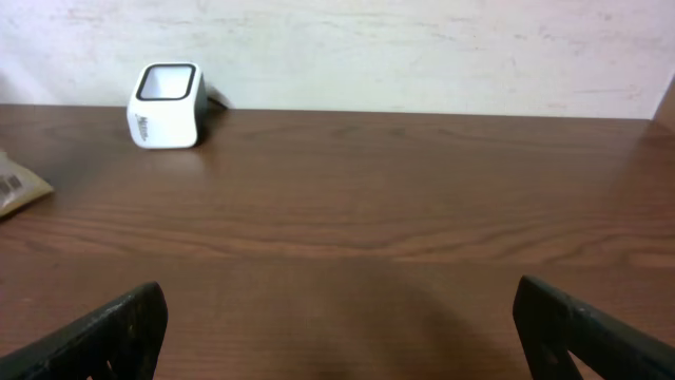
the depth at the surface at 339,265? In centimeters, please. 30.2 centimeters
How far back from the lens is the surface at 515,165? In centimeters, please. 44.9 centimeters
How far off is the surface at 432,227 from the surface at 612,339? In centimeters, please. 28.5 centimeters
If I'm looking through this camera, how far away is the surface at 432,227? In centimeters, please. 34.5 centimeters
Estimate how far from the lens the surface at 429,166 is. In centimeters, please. 44.3 centimeters
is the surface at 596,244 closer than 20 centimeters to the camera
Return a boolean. False
